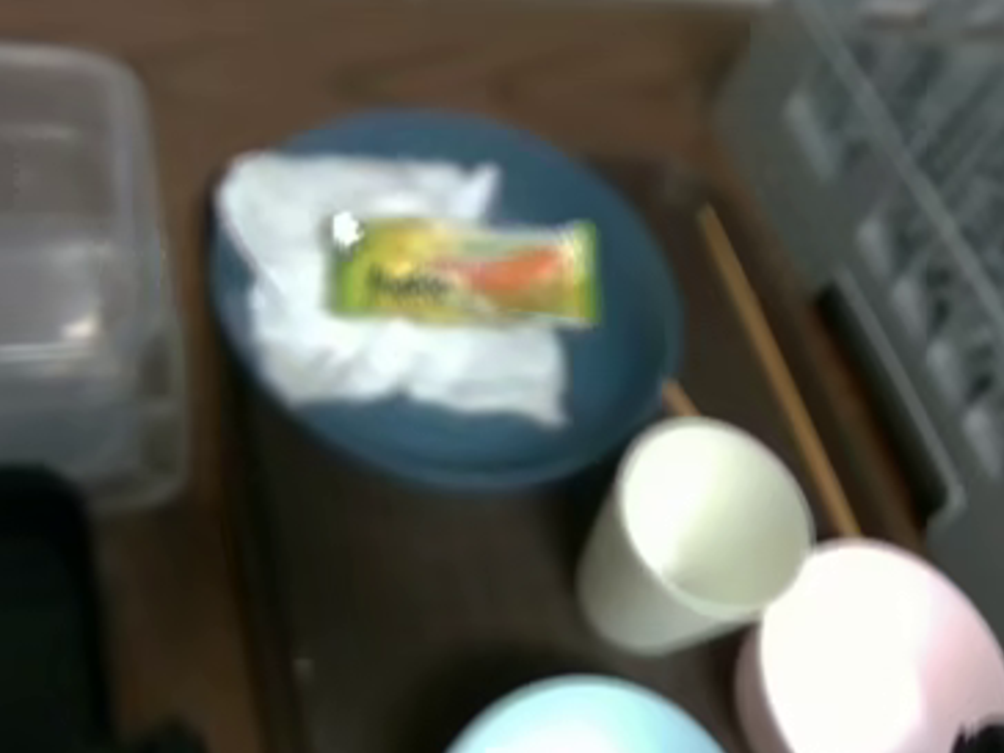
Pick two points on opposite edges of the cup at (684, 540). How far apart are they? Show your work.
Physical size ≈ 7.4 cm
Endpoints: (606, 505), (788, 586)
Apparent size = √((788 - 606)² + (586 - 505)²) = 199 px
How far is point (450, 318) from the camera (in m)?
0.41
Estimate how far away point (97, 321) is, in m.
0.28
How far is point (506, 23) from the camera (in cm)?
56.0
